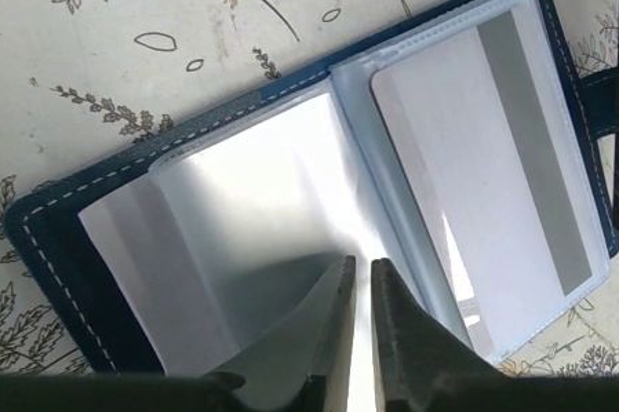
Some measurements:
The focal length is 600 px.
**Question:** Would someone who claims the card holder seen at (42, 225) lies right of the image centre be mistaken?
**Answer:** yes

**Question:** Panning which way, right or left, would be a mistake if you want the card holder seen at (42, 225) centred in the shot?
**Answer:** right

